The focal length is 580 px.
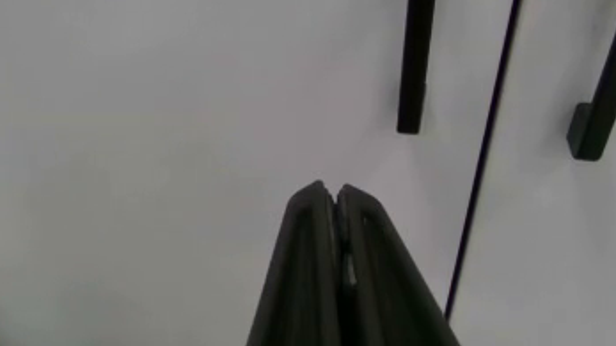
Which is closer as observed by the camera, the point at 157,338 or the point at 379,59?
the point at 379,59

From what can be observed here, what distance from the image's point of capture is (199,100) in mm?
316

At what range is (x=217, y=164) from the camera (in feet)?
1.120

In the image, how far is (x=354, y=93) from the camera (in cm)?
30.1

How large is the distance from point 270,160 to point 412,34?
11.4 centimetres

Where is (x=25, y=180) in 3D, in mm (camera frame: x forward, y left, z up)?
(374, 185, -5)

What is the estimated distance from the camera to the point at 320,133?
1.044ft

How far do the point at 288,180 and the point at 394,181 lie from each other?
61mm

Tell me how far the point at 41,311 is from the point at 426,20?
389mm

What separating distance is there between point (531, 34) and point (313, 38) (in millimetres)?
101

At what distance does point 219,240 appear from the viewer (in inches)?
15.02

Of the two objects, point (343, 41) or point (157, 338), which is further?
point (157, 338)

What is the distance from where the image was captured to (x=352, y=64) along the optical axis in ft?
0.957

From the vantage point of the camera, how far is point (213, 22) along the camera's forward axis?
0.286m

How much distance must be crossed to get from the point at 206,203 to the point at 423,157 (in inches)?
5.34

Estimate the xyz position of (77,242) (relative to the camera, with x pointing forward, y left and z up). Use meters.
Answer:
(0.405, 0.164, -0.049)

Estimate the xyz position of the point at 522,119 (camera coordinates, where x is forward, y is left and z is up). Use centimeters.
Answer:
(30.2, -10.9, 2.7)

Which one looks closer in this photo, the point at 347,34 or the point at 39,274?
the point at 347,34

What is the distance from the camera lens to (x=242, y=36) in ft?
0.948

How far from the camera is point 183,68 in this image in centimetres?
30.4

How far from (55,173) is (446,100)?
0.794 feet
